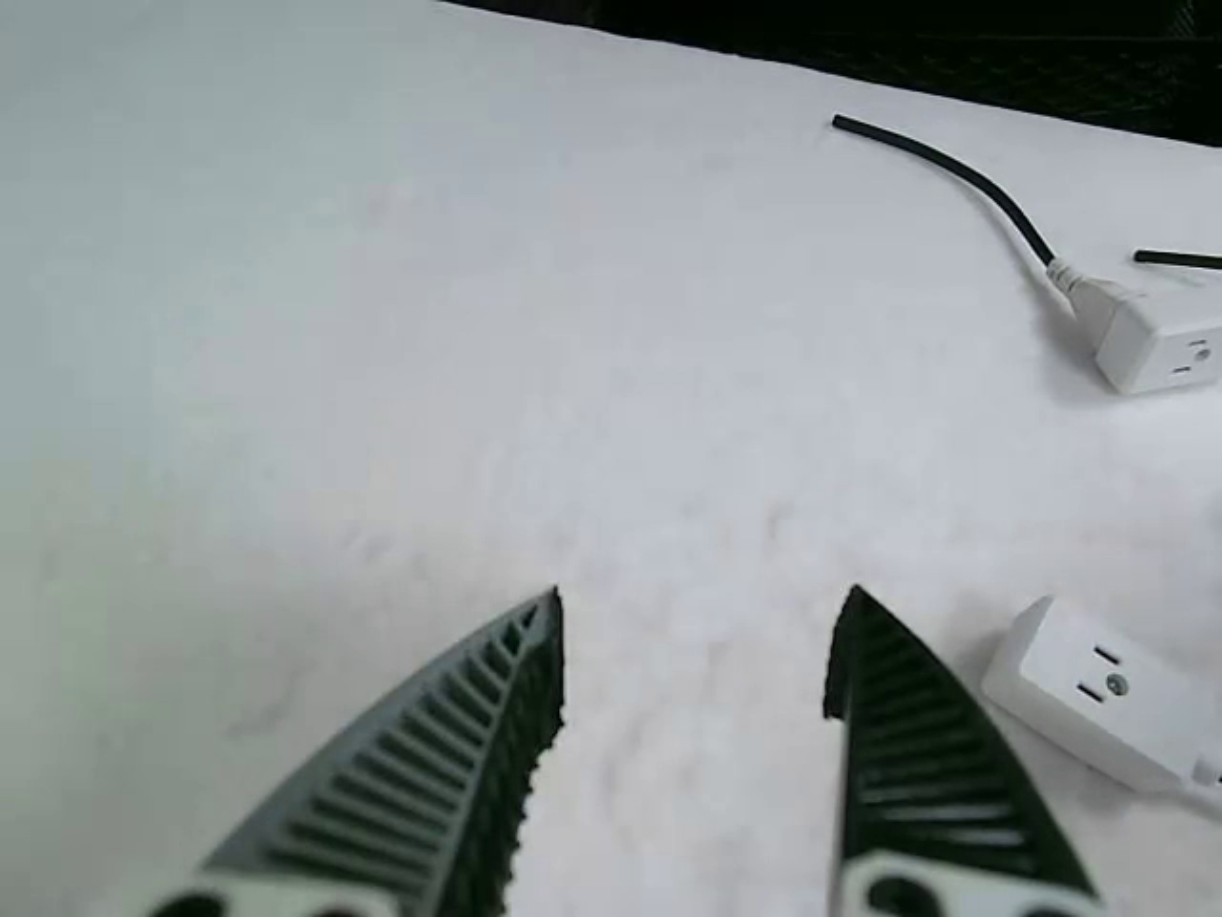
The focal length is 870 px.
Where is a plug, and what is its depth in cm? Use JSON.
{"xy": [1152, 342], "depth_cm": 25.6}
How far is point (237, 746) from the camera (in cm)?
20.4
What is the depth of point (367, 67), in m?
0.347
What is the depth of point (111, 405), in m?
0.253
